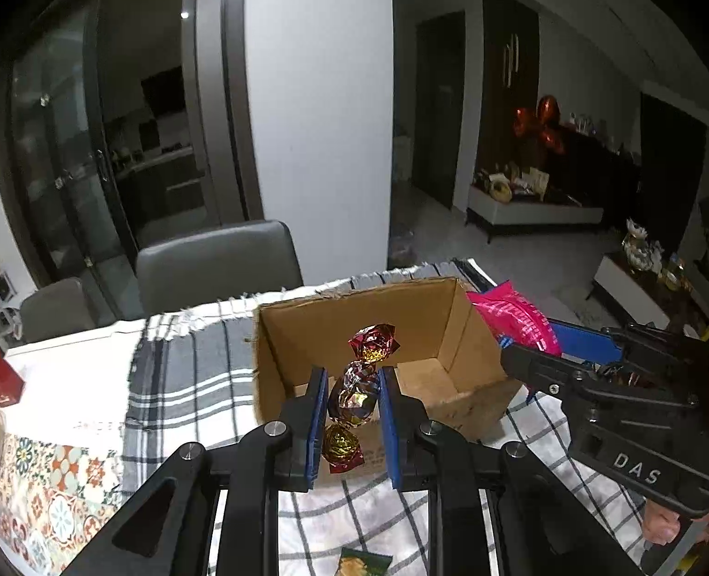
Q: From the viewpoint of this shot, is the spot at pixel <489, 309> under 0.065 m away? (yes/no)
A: No.
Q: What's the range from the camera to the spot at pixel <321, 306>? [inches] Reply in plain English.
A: Along the camera's viewing axis, the spot at pixel <321, 306> is 11.5 in out.
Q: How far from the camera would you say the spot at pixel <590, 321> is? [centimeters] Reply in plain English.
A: Looking through the camera, the spot at pixel <590, 321> is about 142.0 cm away.
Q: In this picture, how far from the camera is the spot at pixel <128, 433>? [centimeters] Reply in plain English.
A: The spot at pixel <128, 433> is at a depth of 27.8 cm.
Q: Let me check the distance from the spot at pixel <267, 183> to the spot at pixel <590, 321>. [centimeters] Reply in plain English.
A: From the spot at pixel <267, 183> to the spot at pixel <590, 321> it is 209.4 cm.
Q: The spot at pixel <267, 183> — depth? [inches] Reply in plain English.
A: From the lens, the spot at pixel <267, 183> is about 43.9 in away.
